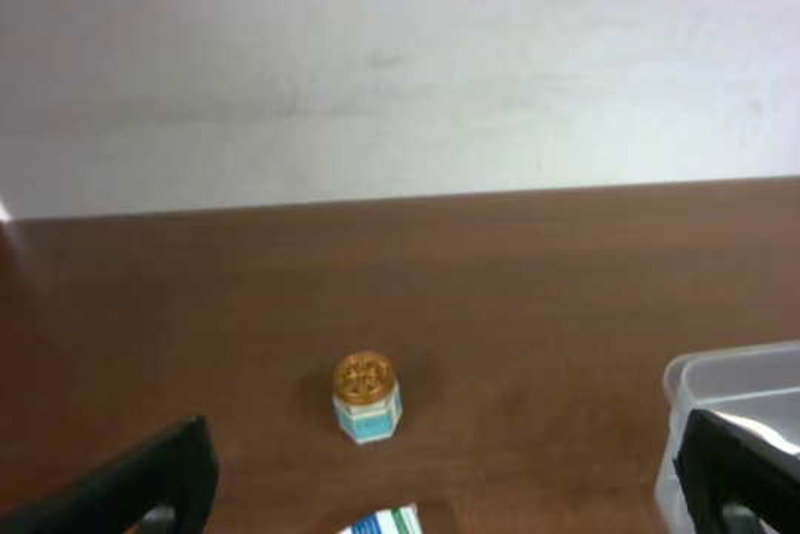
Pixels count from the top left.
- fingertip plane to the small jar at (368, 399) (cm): 16.2
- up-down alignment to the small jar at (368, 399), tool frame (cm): down: 13.3
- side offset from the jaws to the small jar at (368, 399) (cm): left: 5.2
